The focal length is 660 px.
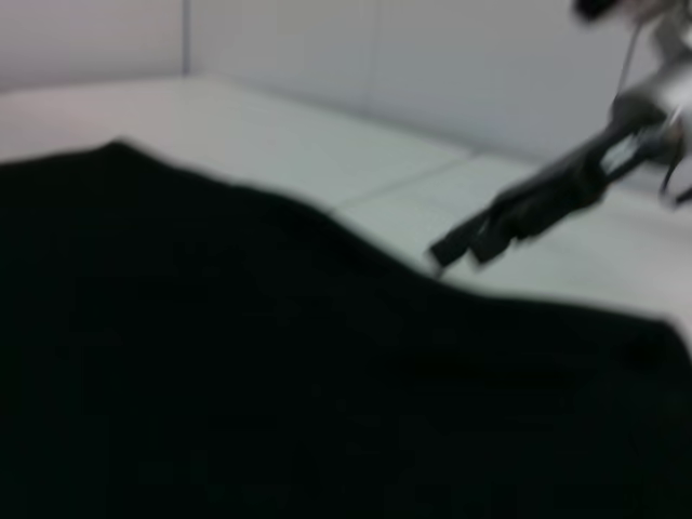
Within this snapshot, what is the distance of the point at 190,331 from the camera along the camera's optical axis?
42.9 centimetres

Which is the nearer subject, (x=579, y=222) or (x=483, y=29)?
(x=579, y=222)

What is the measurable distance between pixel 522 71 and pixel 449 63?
0.114 metres

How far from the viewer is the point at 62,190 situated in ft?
2.008

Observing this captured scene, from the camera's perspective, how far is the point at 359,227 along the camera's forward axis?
0.619 m

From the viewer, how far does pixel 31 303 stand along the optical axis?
44.0 centimetres

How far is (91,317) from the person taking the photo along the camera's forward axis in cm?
43.2

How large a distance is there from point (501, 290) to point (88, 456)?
34.0cm

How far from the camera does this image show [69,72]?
101.9 cm

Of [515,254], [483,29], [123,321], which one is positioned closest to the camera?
[123,321]

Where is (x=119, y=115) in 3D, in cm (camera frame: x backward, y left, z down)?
(-86.2, 28.4, -19.2)

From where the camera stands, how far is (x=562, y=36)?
889 mm

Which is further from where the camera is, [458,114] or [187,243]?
[458,114]

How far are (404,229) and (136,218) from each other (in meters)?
0.244

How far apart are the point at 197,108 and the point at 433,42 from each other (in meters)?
0.365

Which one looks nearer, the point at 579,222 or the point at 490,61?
the point at 579,222

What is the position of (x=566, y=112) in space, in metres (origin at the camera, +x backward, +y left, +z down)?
(-0.919, -0.315, -0.208)

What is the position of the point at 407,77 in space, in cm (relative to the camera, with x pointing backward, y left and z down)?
(-103.9, -10.8, -29.3)

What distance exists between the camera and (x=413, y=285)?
1.651ft

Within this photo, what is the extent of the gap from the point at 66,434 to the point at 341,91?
0.878 metres

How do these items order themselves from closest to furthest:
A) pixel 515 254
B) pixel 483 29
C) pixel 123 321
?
pixel 123 321 < pixel 515 254 < pixel 483 29

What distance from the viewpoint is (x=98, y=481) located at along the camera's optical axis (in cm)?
30.5

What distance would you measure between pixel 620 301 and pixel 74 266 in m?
0.426
